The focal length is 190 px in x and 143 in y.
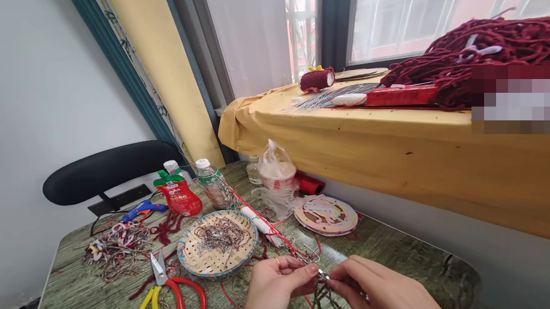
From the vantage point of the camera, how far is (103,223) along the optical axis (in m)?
0.496

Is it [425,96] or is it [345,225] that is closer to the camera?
[425,96]

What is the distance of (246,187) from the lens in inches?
24.97

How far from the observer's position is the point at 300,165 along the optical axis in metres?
0.510

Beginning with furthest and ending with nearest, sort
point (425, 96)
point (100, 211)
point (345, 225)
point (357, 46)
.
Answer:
point (357, 46)
point (100, 211)
point (345, 225)
point (425, 96)

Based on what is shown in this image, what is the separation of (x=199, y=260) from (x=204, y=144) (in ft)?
1.503

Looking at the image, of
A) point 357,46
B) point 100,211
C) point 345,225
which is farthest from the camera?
point 357,46

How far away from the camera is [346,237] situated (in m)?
0.446

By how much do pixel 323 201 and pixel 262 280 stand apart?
1.062 ft

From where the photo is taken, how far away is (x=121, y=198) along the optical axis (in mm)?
782

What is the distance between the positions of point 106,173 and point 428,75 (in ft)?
3.327

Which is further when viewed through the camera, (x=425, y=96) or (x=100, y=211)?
(x=100, y=211)

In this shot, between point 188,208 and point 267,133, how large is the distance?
0.354 metres

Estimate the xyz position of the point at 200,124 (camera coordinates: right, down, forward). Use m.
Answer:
(-0.253, -0.135, 0.604)

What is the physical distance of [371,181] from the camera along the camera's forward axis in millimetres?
410

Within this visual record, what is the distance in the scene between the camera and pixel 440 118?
315 mm

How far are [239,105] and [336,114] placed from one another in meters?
0.303

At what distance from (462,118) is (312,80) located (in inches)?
16.35

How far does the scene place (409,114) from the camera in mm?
347

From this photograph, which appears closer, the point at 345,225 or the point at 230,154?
the point at 345,225

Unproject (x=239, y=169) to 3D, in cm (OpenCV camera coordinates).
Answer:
(-14.3, 7.9, 73.7)

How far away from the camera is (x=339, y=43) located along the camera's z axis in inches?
34.75

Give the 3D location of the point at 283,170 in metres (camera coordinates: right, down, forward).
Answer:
(0.017, 0.050, 0.471)
